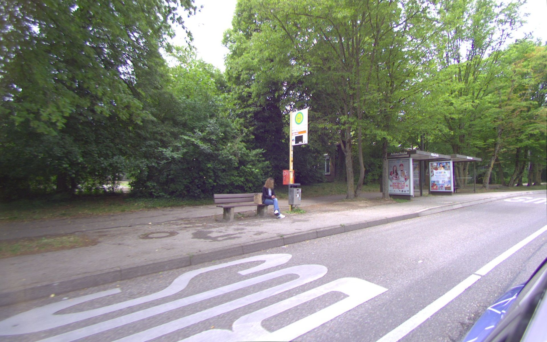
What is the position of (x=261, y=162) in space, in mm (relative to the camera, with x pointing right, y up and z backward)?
(-450, 283, -16294)

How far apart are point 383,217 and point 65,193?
12.7m

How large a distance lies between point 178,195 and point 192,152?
2.14 m

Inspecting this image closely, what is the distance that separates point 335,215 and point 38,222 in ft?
29.3

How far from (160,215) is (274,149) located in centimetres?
932

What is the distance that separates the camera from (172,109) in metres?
15.9

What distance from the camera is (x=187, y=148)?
511 inches

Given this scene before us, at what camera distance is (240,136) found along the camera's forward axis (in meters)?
16.1

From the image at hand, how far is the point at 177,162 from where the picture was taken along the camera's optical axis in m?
14.0

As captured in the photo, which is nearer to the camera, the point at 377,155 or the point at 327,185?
the point at 327,185

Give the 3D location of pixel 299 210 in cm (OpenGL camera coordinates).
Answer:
(103, -140, -974)

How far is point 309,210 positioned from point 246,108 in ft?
28.5

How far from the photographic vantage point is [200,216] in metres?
9.29

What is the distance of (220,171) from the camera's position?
14043 mm

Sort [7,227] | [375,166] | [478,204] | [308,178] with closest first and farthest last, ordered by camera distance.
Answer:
[7,227], [478,204], [308,178], [375,166]

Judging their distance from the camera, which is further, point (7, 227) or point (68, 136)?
point (68, 136)

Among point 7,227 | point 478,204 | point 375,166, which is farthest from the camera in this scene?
point 375,166

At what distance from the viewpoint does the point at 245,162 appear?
1587 centimetres

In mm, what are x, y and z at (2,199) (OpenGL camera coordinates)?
(-10657, -1227, -11259)

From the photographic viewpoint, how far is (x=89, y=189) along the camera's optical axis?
47.3ft

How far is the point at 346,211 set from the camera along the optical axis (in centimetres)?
951

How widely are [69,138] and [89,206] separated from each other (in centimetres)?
264

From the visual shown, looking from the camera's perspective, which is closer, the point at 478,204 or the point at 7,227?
the point at 7,227
